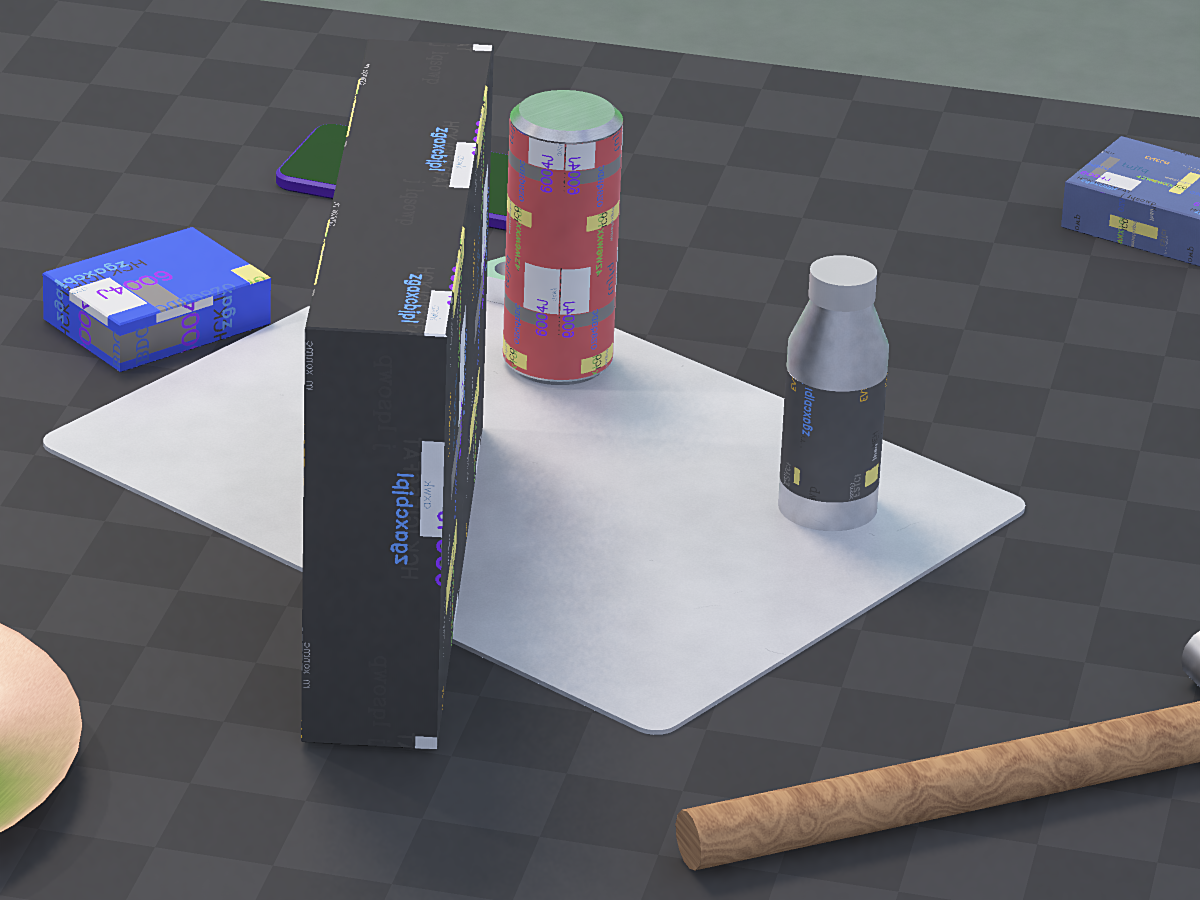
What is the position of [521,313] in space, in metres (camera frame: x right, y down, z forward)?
(-0.037, -0.065, 2.343)

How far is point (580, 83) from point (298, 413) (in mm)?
408

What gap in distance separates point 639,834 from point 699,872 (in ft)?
0.118

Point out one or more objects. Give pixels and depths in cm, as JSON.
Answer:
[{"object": "bottle", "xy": [834, 400], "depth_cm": 221.3}]

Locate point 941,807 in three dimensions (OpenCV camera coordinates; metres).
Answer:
(0.140, 0.147, 2.030)

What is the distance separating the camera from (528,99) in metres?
2.322

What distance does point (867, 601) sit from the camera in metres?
2.192

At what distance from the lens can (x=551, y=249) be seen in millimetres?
2319

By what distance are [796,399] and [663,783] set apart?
9.36 inches

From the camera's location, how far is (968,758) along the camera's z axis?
6.686ft

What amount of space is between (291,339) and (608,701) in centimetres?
35.7

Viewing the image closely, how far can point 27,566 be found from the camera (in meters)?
2.196

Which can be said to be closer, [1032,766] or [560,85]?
[1032,766]

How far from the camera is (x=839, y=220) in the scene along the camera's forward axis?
253.1 centimetres

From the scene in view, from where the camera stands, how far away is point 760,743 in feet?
6.856

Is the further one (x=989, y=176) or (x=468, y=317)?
(x=989, y=176)

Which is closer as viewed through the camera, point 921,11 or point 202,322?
point 202,322

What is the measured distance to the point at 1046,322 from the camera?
2439 millimetres
